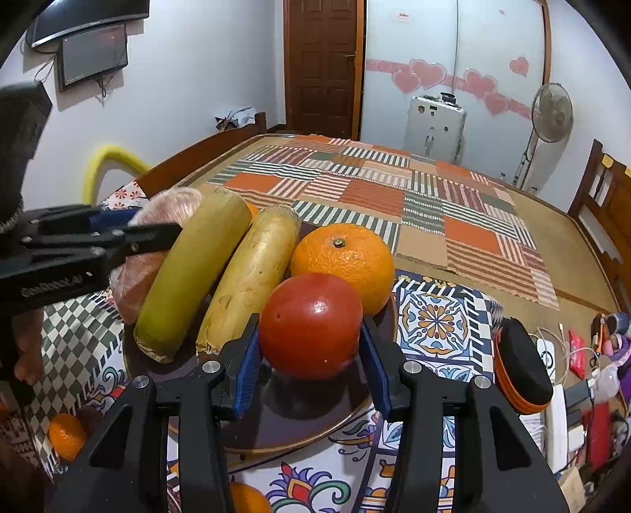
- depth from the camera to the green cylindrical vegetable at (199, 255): 12.8 cm
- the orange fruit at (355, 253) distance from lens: 13.1 cm
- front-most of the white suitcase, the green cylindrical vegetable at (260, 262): the green cylindrical vegetable
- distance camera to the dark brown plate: 11.2 cm
